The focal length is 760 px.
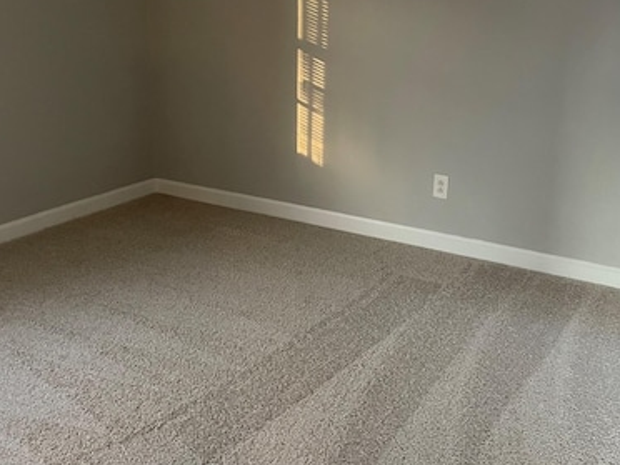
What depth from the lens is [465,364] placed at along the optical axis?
8.79 ft

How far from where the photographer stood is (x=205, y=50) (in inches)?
165

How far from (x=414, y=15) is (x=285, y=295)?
56.5 inches

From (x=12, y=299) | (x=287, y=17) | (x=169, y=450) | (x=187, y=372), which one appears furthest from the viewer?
(x=287, y=17)

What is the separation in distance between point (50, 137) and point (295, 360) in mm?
2037

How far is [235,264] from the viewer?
11.7 feet

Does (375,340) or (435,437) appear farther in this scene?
(375,340)

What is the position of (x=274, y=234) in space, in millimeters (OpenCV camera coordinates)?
(-183, 5, 3953)

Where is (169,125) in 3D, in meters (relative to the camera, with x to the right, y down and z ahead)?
(-0.83, -0.64, 4.50)

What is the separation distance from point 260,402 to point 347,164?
1.73m

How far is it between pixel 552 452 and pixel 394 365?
64 cm

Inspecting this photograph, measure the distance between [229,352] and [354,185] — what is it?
142 centimetres

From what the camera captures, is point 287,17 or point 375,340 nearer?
point 375,340

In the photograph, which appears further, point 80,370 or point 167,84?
point 167,84

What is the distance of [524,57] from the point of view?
3.25 m

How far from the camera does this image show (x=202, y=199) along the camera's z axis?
450 cm

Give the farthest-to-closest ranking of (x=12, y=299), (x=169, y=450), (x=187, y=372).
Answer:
(x=12, y=299), (x=187, y=372), (x=169, y=450)

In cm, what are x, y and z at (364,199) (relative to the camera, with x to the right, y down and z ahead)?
(28, -17, 391)

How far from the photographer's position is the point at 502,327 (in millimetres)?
2939

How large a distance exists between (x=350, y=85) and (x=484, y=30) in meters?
0.75

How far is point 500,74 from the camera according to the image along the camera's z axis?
10.9 ft

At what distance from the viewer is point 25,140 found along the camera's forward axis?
3.85 m

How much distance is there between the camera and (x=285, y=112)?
4.02 metres
